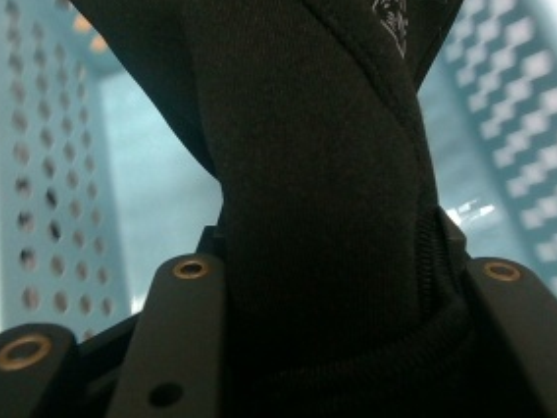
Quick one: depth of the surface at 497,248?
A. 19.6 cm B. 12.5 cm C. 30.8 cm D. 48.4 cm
A. 19.6 cm
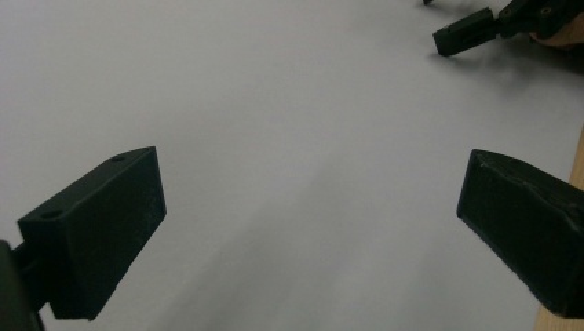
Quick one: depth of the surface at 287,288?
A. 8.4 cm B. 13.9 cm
B. 13.9 cm
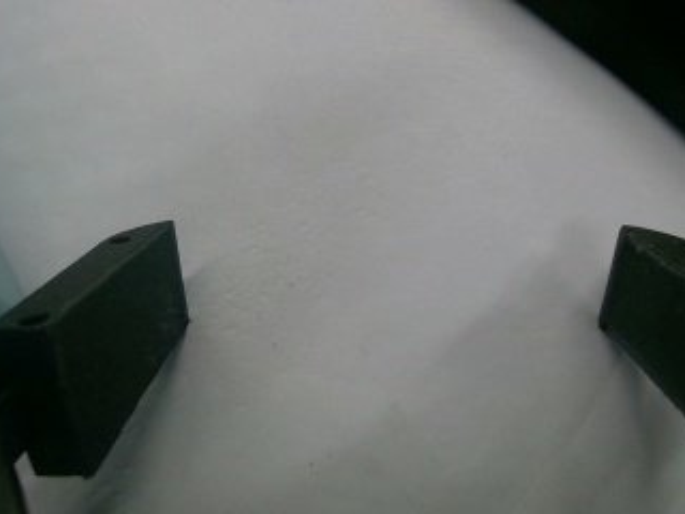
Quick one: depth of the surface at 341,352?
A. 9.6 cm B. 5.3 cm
A. 9.6 cm
